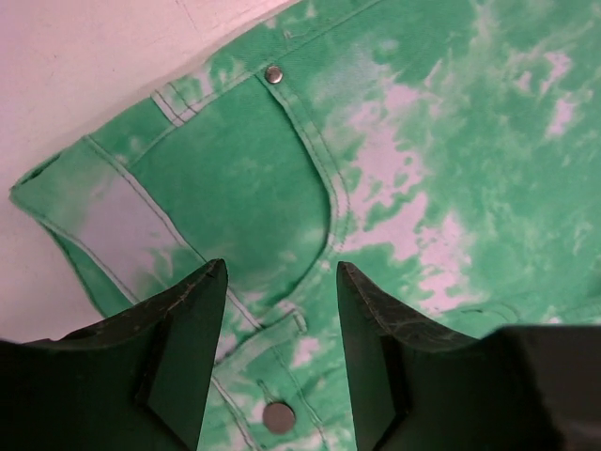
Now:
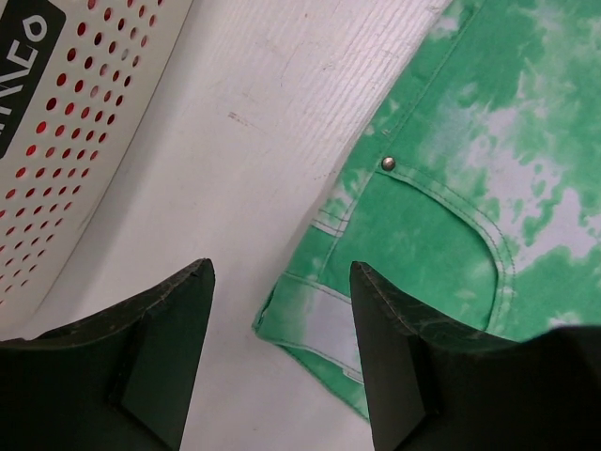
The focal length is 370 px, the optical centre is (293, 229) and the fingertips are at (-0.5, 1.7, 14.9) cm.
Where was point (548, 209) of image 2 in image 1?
[399, 203]
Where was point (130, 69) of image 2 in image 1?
out of view
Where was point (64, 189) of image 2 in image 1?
out of view
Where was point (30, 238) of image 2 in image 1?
out of view
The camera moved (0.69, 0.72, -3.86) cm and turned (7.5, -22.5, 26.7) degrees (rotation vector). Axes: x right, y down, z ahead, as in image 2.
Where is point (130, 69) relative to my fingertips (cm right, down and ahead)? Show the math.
Match in image 1: out of view, so can't triangulate
Depth ≈ 17.8 cm
Right of the camera = (x − centre x) × depth / focal length = (130 − 293) × 17.8 / 370 = -7.8 cm
Down from the camera = (y − centre y) × depth / focal length = (69 − 229) × 17.8 / 370 = -7.7 cm
Offset = (right, down, depth) − fingertips = (-7.8, -7.7, 17.8) − (-0.5, 1.7, 14.9) = (-7.3, -9.4, 2.9) cm
Is that point where the fingertips would close? no
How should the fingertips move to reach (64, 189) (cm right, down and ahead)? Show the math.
Match in image 1: out of view, so can't triangulate
Depth ≈ 18.4 cm
Right of the camera = (x − centre x) × depth / focal length = (64 − 293) × 18.4 / 370 = -11.4 cm
Down from the camera = (y − centre y) × depth / focal length = (189 − 229) × 18.4 / 370 = -2.0 cm
Offset = (right, down, depth) − fingertips = (-11.4, -2.0, 18.4) − (-0.5, 1.7, 14.9) = (-10.9, -3.7, 3.5) cm
Is that point where the fingertips would close? no
